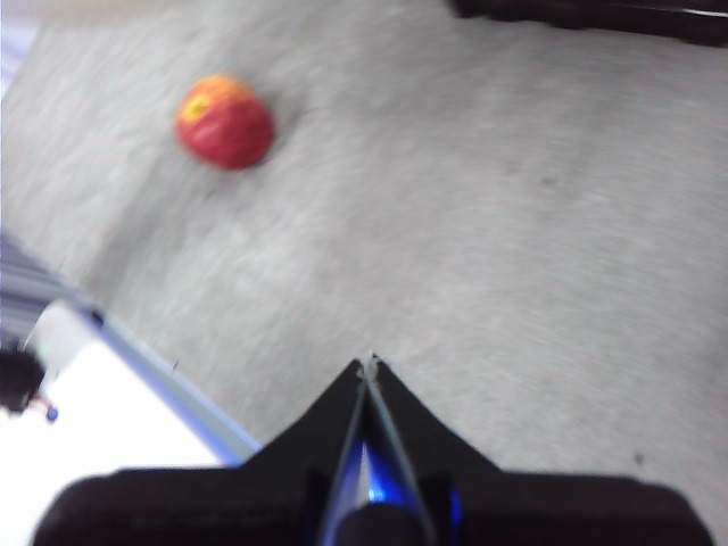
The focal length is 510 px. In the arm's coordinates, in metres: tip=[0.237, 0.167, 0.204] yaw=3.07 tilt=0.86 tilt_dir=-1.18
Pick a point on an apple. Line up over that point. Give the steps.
Apple: pixel (224, 121)
Where the gripper would land: (524, 427)
Offset right in the image: about -0.195 m
Offset up in the image: about 0.230 m
Image right, in the arm's axes = (cos(yaw), sin(yaw)) = (cos(3.07), sin(3.07)) = (-0.997, 0.072)
Image up, in the arm's axes = (-sin(yaw), cos(yaw)) = (-0.072, -0.997)
Move = offset right * image right + offset up * image up = -0.195 * (-0.997, 0.072) + 0.230 * (-0.072, -0.997) = (0.178, -0.243) m
Target = tip + move = (0.237, 0.167) + (0.178, -0.243) = (0.415, -0.076) m
Length of the move = sqrt(0.178^2 + (-0.243)^2) = 0.301 m
Lined up already (within 0.02 m)? 0.301 >= 0.02, so no
